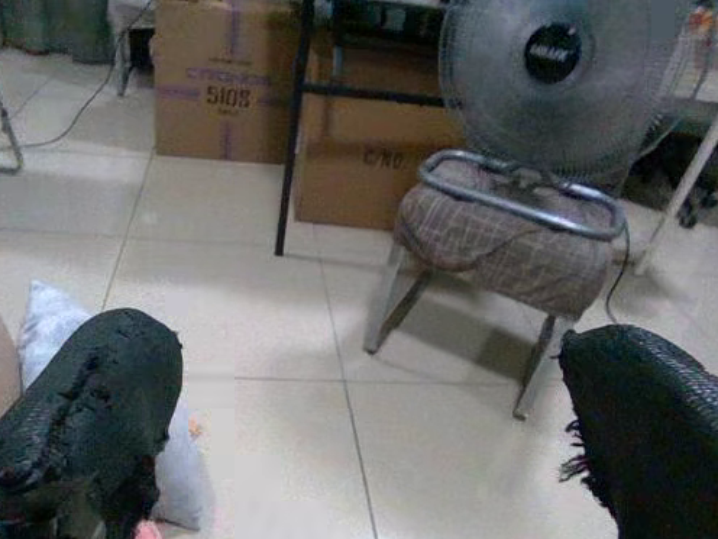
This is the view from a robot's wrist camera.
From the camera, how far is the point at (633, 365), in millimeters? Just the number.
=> 83
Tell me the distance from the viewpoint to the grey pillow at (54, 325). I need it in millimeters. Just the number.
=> 779
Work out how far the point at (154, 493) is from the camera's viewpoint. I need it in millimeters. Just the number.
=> 82
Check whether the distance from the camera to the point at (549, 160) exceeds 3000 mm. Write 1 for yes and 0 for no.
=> 0
